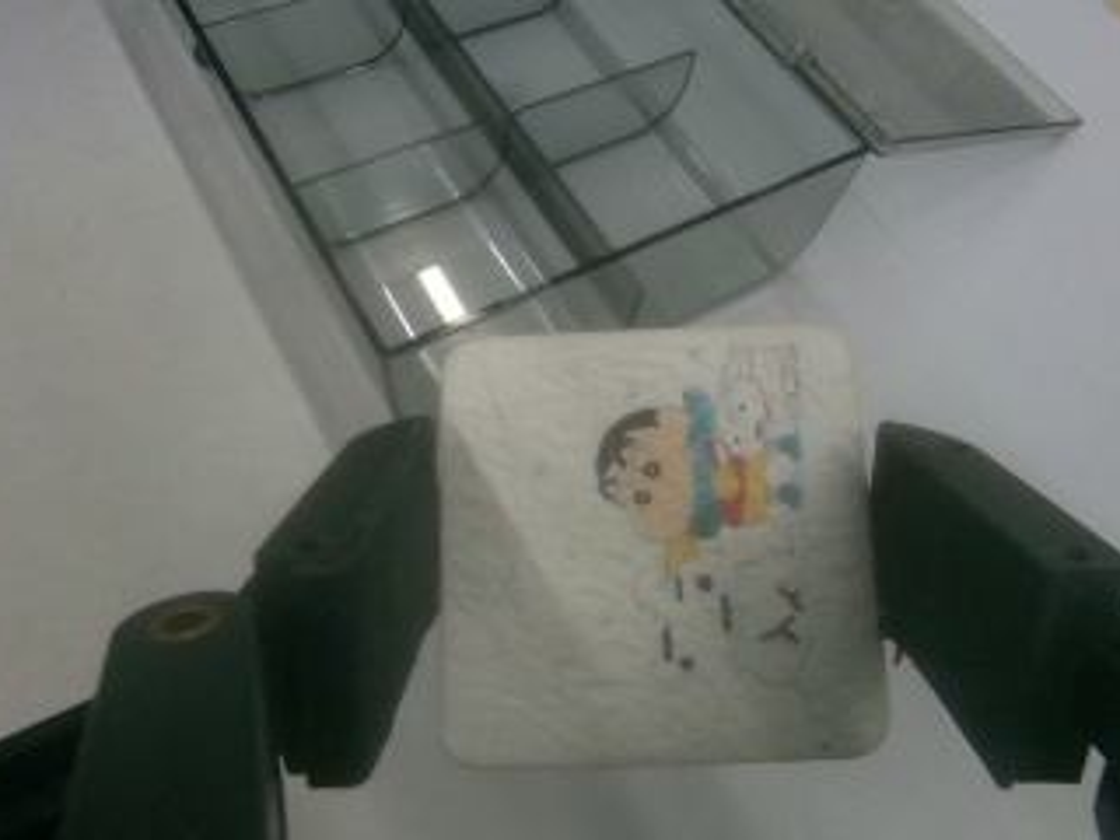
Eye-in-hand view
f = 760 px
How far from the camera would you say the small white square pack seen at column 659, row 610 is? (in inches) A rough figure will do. 3 inches.
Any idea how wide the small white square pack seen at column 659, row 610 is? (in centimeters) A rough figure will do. 5 centimeters.
